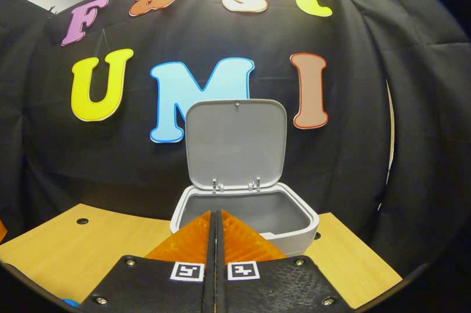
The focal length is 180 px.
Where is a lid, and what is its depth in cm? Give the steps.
Pixel: (235, 127)
Edge pixels: (186, 144), (285, 144)
Size in the image = 285 - 186 = 99 px
Physical size ≈ 19.5 cm
Depth = focal length * physical size / size in the image = 180 * 19.5 / 99 = 35.5 cm
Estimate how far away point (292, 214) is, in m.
0.28
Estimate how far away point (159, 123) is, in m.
0.58
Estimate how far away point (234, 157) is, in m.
0.35
